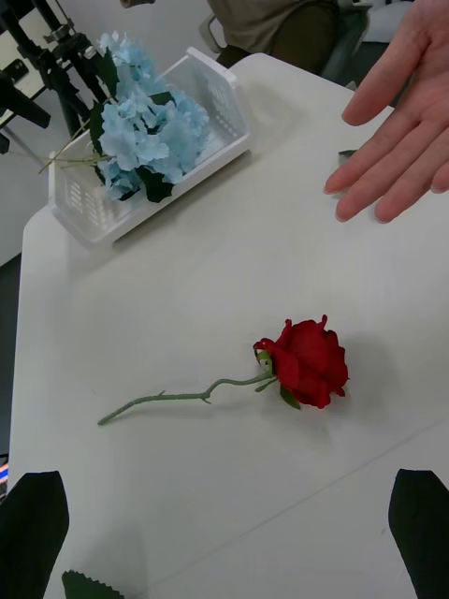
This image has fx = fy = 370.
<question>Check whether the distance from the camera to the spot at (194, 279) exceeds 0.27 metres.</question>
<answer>yes</answer>
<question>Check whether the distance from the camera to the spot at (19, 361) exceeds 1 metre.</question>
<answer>no</answer>
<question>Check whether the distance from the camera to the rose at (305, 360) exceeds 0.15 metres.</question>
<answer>yes</answer>
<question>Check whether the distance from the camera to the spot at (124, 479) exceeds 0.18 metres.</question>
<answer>yes</answer>
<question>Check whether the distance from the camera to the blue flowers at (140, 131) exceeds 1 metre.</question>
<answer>no</answer>
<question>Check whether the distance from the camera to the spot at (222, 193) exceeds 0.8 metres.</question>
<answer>no</answer>
